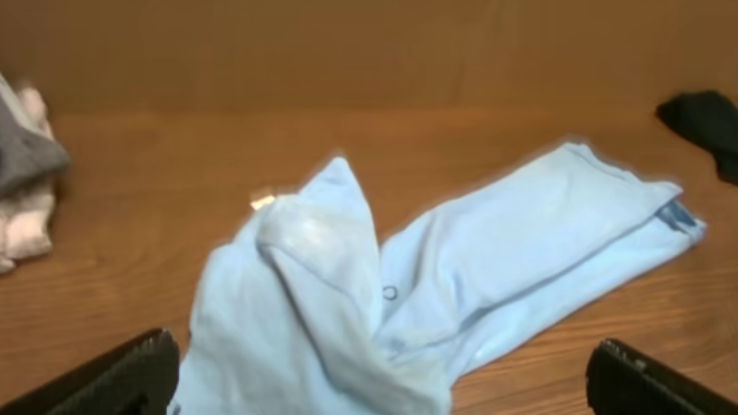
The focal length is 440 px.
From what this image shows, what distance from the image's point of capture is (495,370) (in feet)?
1.100

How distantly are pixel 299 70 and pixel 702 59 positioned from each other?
73.4 centimetres

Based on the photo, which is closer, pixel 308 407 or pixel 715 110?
pixel 308 407

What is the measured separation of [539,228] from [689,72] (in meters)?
0.582

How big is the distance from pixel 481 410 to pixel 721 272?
340mm

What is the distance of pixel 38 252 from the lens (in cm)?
36.2

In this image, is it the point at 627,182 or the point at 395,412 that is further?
the point at 627,182

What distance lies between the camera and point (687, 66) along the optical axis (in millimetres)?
761

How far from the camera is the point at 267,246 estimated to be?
0.347m

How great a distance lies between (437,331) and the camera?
342mm

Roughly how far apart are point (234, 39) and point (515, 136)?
402mm

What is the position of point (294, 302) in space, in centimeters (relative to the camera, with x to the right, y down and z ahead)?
(-5.2, 6.7, 31.0)

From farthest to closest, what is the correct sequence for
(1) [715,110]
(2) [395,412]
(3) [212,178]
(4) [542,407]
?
(1) [715,110] > (3) [212,178] > (4) [542,407] > (2) [395,412]

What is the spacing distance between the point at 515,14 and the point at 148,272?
559 millimetres

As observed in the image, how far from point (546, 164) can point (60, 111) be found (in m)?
0.610

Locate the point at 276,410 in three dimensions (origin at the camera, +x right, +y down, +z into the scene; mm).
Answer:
(-59, 132, 285)

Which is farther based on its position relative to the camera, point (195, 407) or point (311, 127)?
point (311, 127)

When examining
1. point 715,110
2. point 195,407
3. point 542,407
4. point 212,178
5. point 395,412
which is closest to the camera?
point 395,412

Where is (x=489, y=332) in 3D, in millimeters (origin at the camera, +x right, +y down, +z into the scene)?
(100, 104, 357)

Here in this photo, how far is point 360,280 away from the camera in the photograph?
0.323 m

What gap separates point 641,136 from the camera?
674 millimetres

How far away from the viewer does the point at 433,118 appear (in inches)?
25.02

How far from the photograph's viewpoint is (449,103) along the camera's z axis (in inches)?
26.53
